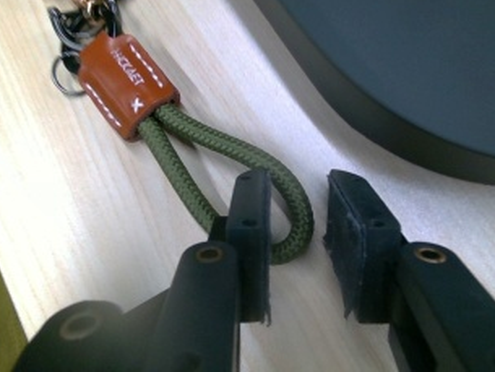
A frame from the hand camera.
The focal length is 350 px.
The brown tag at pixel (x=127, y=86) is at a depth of 11.9 cm.
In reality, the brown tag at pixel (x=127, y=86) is 2.6 cm wide.
